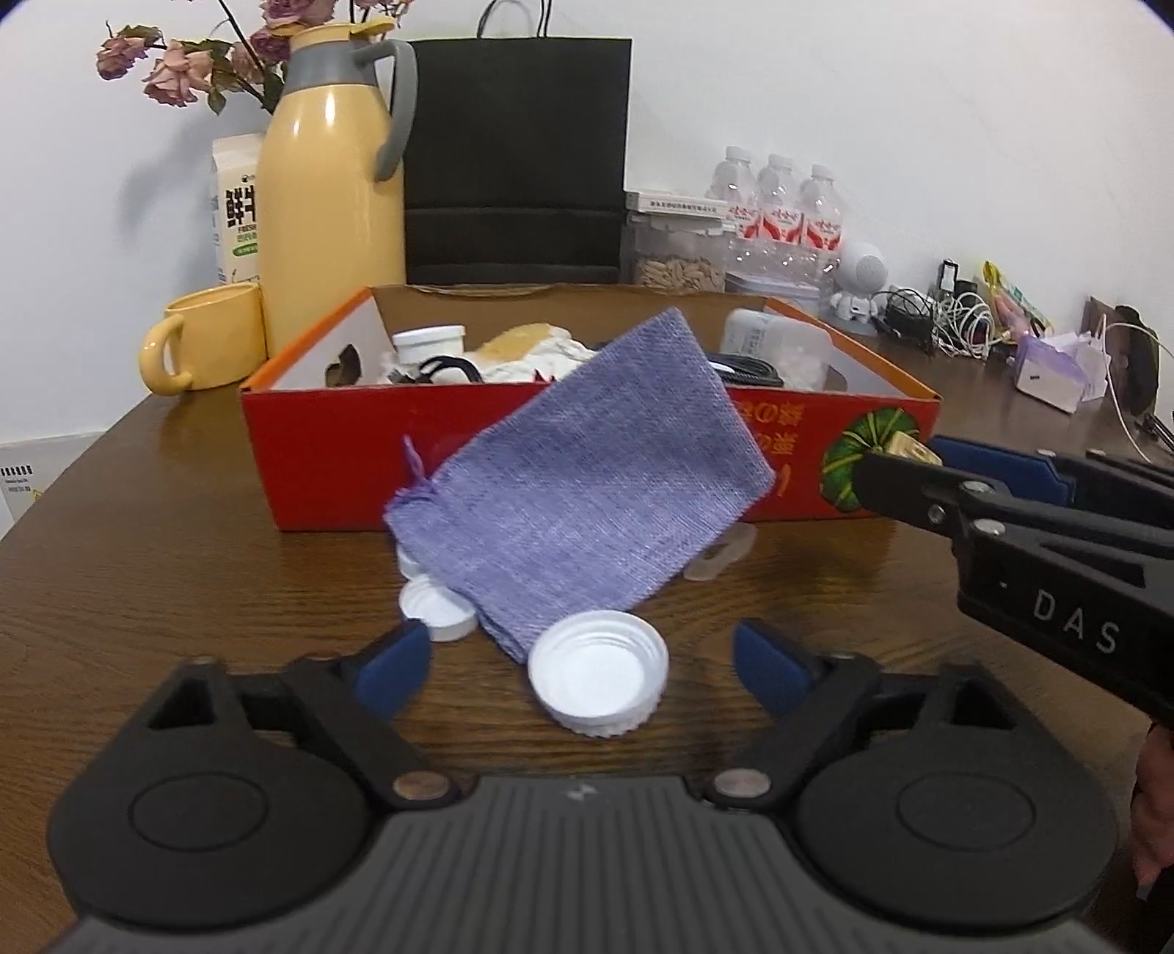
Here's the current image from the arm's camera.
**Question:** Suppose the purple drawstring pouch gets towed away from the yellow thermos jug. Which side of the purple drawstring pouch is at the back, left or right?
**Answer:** left

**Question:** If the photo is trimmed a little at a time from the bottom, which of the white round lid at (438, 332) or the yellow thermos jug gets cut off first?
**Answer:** the white round lid

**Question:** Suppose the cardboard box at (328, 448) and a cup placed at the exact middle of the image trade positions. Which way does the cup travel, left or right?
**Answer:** left

